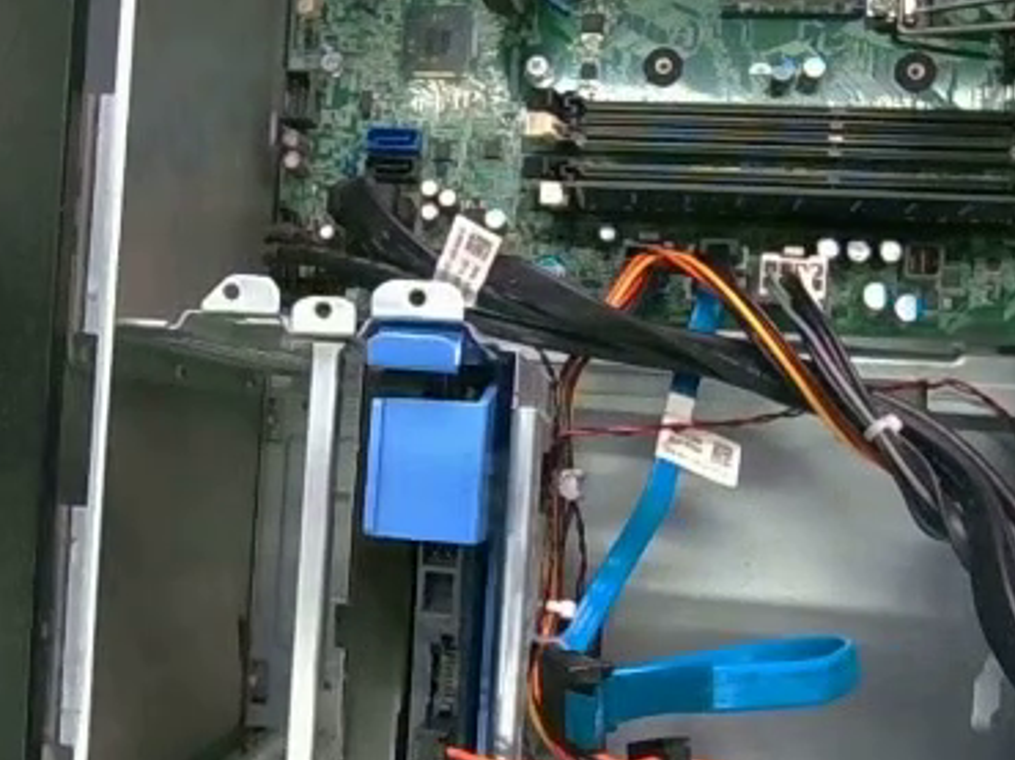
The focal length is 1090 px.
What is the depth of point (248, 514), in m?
0.35
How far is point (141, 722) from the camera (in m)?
0.27
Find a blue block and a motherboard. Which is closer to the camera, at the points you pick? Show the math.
Blue block: at (432, 445), depth ≈ 20.4 cm
Motherboard: at (607, 6), depth ≈ 34.1 cm
Comparison: 20.4 < 34.1
Answer: blue block
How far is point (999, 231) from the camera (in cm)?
32.4
